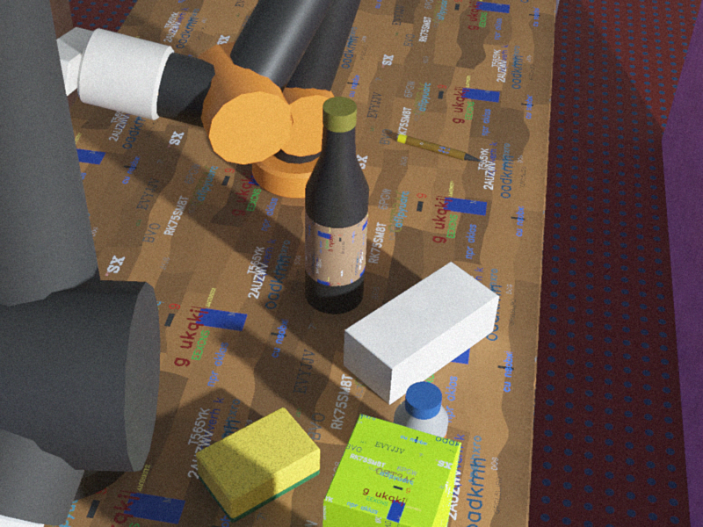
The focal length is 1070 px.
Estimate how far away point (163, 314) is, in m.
1.061
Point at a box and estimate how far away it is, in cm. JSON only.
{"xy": [419, 331], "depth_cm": 98.6}
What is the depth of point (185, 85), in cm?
95.7
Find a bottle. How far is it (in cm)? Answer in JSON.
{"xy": [336, 215], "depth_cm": 97.9}
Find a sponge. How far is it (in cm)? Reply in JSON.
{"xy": [257, 464], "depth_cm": 89.1}
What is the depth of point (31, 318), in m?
0.525
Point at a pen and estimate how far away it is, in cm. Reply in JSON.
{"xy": [436, 147], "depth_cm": 126.0}
